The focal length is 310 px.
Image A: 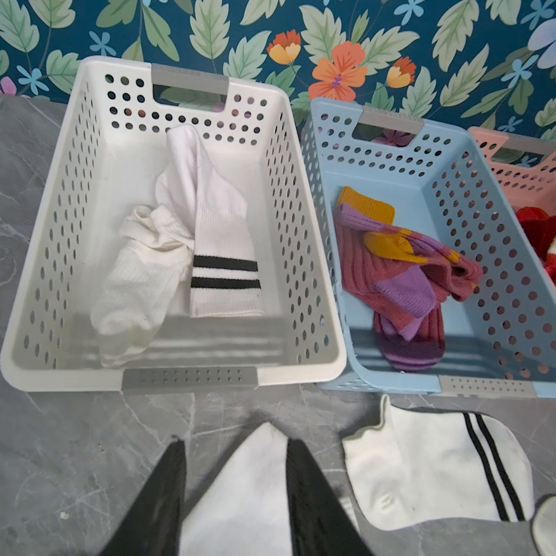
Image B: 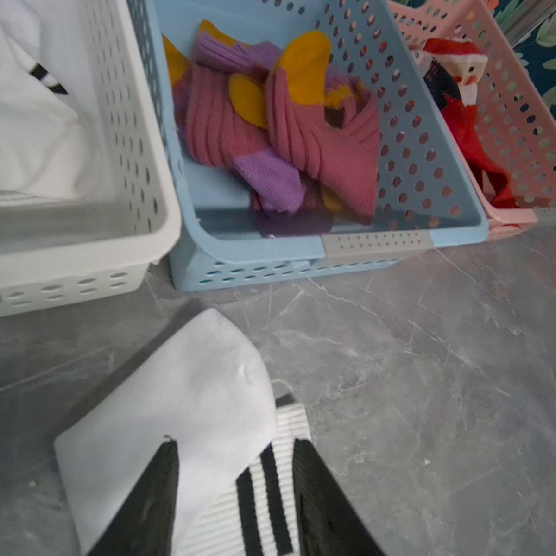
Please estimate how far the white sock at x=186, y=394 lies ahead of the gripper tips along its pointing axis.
68 mm
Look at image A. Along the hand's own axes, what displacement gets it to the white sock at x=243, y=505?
Right by 2 mm / down by 147 mm / forward by 67 mm
